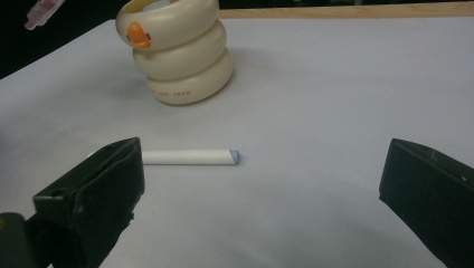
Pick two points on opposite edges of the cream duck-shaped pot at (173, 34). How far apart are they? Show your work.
True span ≈ 9.3 cm
Opposite edges: (134, 57), (226, 36)
Span in the image = √((226 − 134)² + (57 − 36)²) = 94 px
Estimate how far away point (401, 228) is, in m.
0.139
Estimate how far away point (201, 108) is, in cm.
26.1
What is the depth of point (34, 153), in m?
0.271
